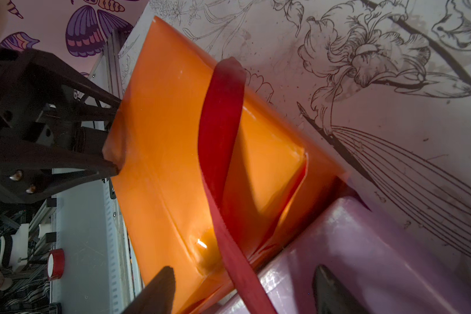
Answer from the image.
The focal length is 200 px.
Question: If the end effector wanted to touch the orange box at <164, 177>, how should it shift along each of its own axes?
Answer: Estimate: 0.053 m to the left, 0.023 m up and 0.051 m forward.

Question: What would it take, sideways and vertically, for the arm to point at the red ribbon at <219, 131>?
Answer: Shift it 0.013 m to the left and 0.058 m up.

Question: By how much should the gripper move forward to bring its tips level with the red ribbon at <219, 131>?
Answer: Approx. 0.034 m.

